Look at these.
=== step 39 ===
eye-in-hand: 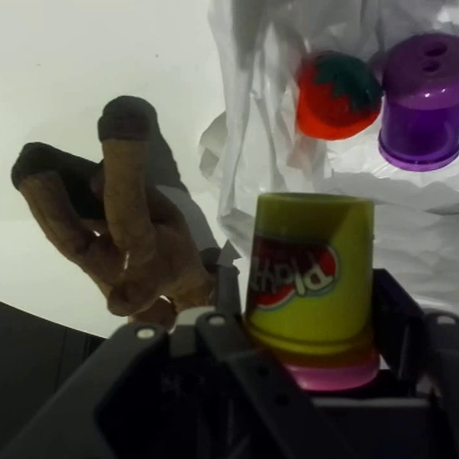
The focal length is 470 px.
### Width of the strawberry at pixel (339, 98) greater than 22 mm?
yep

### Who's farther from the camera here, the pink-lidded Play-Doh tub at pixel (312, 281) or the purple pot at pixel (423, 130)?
the purple pot

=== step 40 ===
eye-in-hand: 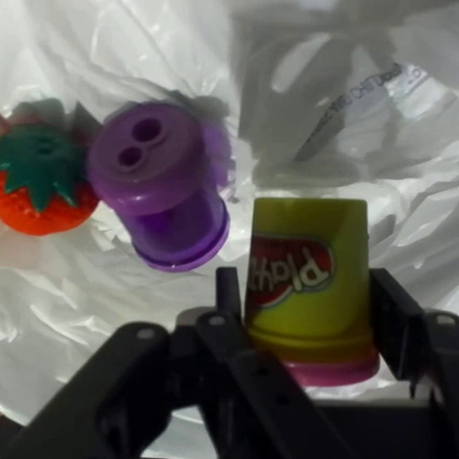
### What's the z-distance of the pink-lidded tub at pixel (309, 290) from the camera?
136 mm

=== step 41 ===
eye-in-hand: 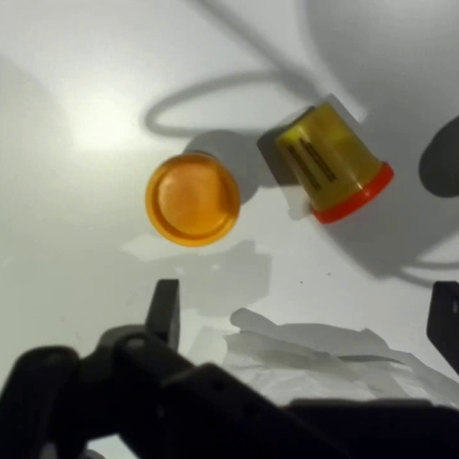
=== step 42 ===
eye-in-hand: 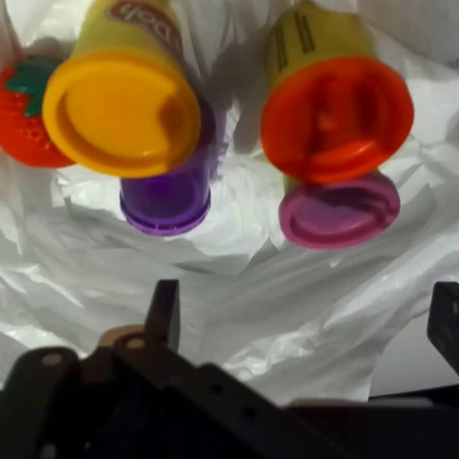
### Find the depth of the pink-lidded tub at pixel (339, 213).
206 mm

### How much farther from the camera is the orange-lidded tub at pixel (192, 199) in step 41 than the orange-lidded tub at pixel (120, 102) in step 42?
98 mm

